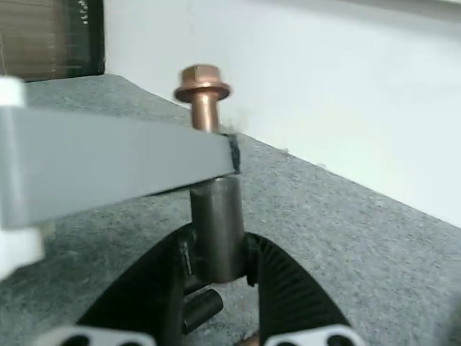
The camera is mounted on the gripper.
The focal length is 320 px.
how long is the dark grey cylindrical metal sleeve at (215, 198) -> 3.4 centimeters.
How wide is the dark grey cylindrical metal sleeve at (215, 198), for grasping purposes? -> 1.7 centimeters.
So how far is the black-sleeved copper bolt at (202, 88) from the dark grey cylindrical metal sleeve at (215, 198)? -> 4.0 centimeters.
